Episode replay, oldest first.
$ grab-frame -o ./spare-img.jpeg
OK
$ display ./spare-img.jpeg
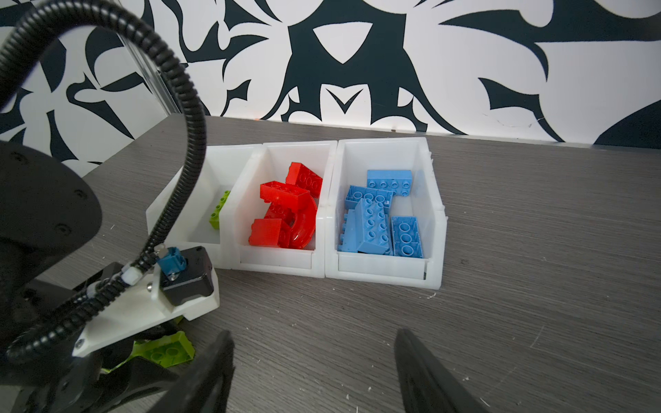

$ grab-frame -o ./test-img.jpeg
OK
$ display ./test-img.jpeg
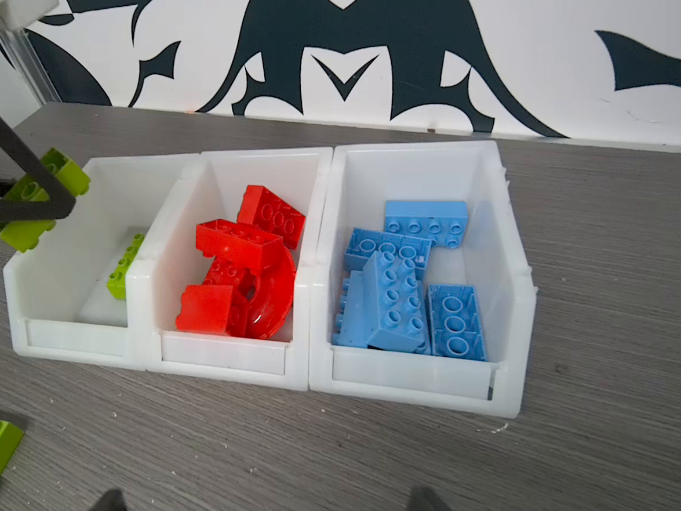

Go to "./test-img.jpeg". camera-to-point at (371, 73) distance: 512 mm
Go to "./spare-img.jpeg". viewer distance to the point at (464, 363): 217 mm
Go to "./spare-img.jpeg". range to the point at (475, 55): 386 mm
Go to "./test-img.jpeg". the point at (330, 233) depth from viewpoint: 264 mm
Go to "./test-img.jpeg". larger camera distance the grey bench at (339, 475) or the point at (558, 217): The point at (558, 217)
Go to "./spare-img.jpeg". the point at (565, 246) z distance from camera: 273 mm
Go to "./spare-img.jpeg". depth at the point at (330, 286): 283 mm
